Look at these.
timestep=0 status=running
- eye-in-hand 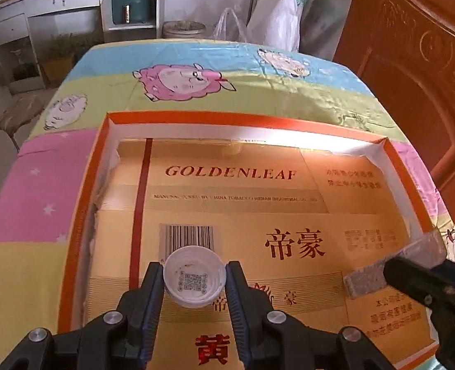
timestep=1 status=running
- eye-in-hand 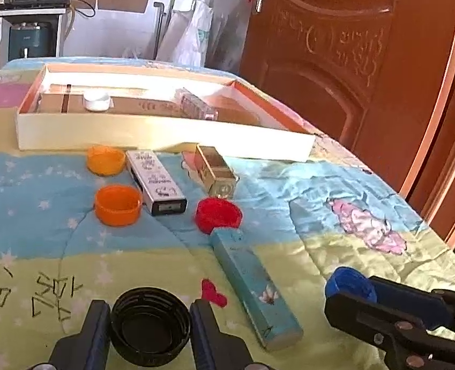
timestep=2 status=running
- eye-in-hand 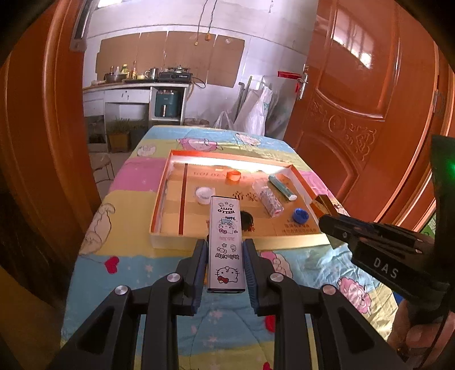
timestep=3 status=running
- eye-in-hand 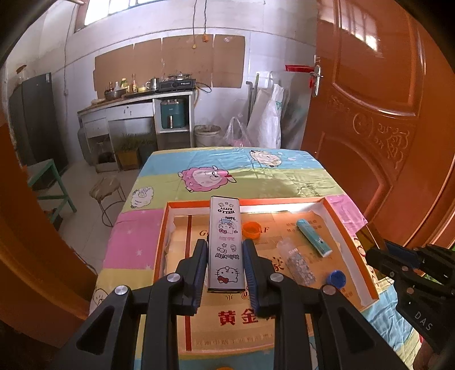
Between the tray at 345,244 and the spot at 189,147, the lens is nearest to the tray at 345,244.
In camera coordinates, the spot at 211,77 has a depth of 155.8 cm.
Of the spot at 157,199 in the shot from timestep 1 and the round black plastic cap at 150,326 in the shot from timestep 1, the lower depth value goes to the round black plastic cap at 150,326 in the shot from timestep 1.
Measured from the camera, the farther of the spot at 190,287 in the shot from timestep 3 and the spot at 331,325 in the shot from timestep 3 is the spot at 190,287 in the shot from timestep 3.
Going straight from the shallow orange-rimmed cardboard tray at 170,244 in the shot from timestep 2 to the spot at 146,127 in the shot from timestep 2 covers 171.9 cm.
